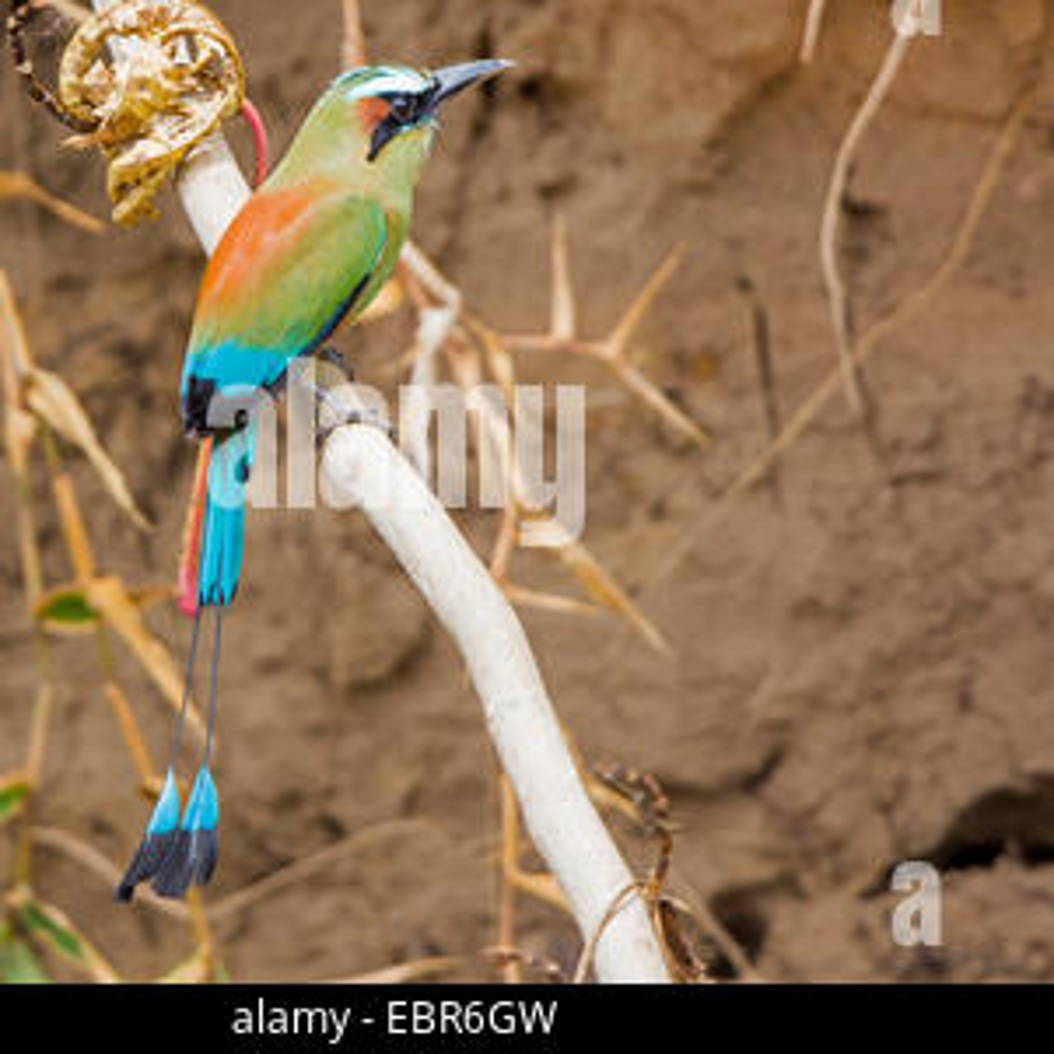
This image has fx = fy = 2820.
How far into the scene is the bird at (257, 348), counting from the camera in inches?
41.8 inches
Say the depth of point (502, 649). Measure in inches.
40.1 inches
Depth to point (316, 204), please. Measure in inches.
42.0 inches
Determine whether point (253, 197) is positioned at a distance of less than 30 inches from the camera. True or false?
false
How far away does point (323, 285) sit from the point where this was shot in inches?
41.8 inches
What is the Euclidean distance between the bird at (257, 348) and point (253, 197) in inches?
2.4 inches
